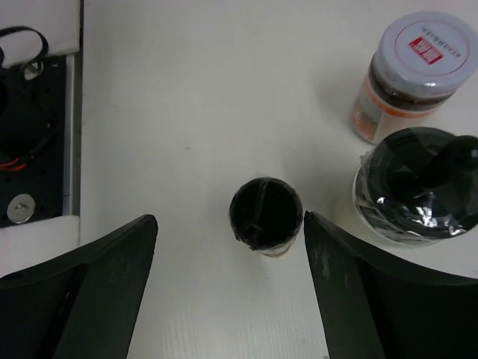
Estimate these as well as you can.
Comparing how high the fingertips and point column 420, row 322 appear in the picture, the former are higher.
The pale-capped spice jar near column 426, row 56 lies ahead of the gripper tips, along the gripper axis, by 10 cm.
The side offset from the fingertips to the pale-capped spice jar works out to 12 cm right.
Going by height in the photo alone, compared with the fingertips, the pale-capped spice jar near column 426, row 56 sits higher.
